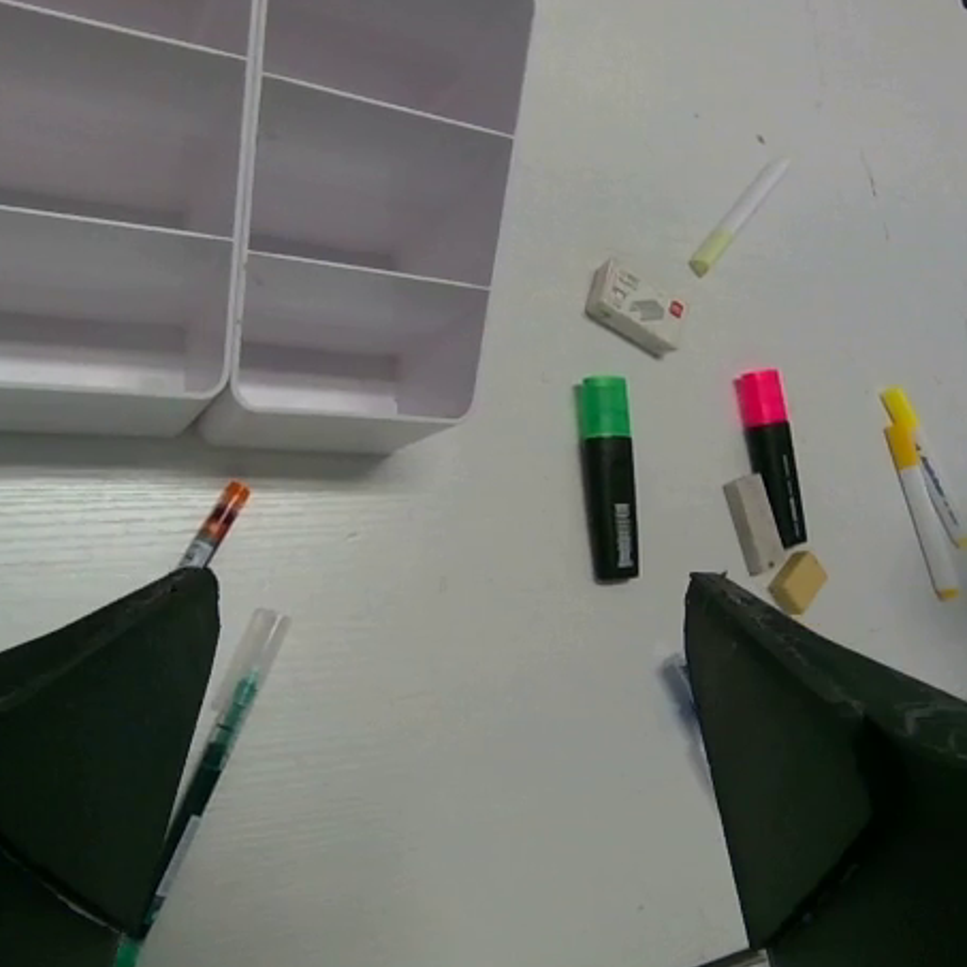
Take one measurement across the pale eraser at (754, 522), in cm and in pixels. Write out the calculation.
Actual size ≈ 5.3 cm
Endpoints: (741, 480), (769, 569)
Apparent size = sqrt((769 - 741)^2 + (569 - 480)^2) = 93 px
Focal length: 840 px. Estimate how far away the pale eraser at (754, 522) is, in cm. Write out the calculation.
Distance = focal length * actual size / apparent size = 840 * 5.3 / 93 = 47.9 cm
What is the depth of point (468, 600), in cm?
39.5
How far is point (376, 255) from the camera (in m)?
0.38
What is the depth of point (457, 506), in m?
0.40
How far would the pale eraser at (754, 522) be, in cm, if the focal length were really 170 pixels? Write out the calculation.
Distance = focal length * actual size / apparent size = 170 * 5.3 / 93 = 9.7 cm
